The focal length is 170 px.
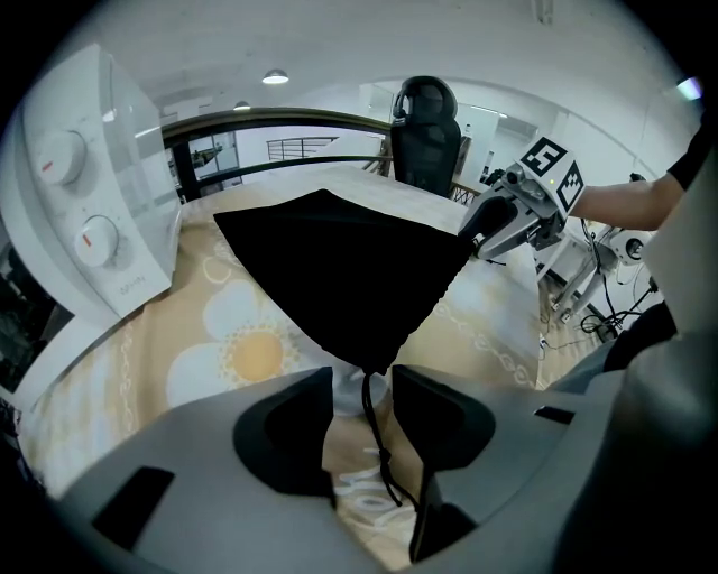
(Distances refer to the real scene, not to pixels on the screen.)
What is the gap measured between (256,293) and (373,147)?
319.7 centimetres

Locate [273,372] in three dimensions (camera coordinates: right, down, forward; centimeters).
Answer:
(-6.1, 6.1, 10.4)

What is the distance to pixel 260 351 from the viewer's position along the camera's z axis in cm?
11.4

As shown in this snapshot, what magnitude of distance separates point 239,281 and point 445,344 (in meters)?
0.211

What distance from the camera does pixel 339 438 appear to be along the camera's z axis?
81 mm

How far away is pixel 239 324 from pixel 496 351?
23.4 centimetres

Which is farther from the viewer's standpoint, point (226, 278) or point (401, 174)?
point (401, 174)

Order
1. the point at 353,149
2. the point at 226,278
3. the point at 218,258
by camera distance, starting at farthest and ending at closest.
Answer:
the point at 353,149, the point at 218,258, the point at 226,278

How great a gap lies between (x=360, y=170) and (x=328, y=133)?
4.205 meters

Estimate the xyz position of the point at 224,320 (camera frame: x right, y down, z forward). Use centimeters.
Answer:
(-12.0, 3.1, 12.6)

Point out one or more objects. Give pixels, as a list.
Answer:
- black cord (384, 460)

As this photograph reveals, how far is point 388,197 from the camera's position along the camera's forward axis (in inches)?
15.76

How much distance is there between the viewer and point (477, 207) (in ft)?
0.705

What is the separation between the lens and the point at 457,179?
106.0cm

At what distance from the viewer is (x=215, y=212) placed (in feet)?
0.936

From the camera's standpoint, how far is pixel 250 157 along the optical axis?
4603 mm

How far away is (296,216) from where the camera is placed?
254 millimetres

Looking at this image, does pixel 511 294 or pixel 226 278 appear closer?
pixel 226 278
